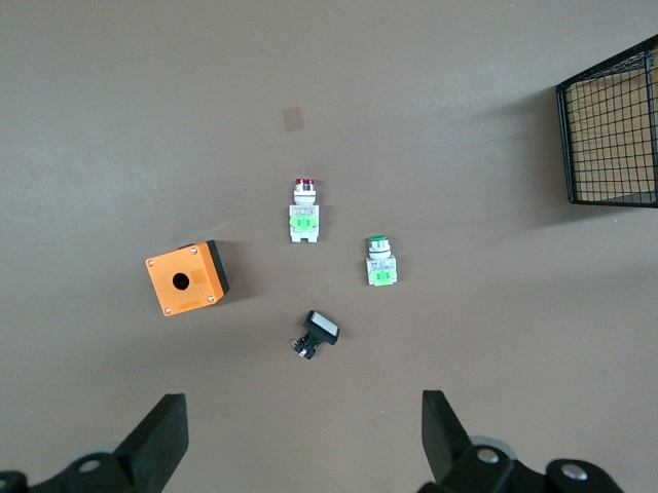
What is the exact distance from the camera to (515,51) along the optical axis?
50.3cm

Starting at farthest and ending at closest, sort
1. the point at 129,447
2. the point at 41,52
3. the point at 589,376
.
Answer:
the point at 589,376
the point at 41,52
the point at 129,447

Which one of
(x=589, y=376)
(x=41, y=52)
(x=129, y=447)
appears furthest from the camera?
(x=589, y=376)

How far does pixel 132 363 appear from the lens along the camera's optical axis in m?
0.58

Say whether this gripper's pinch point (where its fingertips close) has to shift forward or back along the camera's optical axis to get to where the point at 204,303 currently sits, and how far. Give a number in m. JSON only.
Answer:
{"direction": "forward", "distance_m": 0.328}

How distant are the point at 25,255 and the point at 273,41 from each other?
0.45 m

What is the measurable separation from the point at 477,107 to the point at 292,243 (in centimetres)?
30.3

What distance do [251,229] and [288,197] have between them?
0.07m

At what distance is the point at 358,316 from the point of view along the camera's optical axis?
0.56 m

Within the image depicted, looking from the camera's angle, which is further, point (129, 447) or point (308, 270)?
point (308, 270)

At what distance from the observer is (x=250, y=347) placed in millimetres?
572

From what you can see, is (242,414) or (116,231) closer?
(116,231)

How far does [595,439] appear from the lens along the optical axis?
0.58 m

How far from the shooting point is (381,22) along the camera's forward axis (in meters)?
0.50

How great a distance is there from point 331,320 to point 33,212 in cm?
44.1

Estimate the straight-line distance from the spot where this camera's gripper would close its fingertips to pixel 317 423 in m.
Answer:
0.47

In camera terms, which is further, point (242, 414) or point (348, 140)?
point (242, 414)

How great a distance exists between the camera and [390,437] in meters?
0.59

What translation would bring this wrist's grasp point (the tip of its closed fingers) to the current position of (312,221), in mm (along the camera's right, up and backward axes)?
(-16, 101, -354)

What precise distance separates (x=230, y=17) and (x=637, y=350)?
2.348 ft

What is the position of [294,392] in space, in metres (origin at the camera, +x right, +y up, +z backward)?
(-0.055, -0.208, -0.581)

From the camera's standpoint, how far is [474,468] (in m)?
0.10

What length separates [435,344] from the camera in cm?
56.5

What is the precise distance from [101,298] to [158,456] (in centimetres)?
51.8

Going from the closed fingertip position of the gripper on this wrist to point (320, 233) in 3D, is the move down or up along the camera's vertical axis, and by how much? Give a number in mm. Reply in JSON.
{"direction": "up", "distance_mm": 86}

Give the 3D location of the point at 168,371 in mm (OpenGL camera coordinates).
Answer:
(-240, -176, -580)

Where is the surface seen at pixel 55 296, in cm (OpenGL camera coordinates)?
(-39.7, -6.5, -56.5)
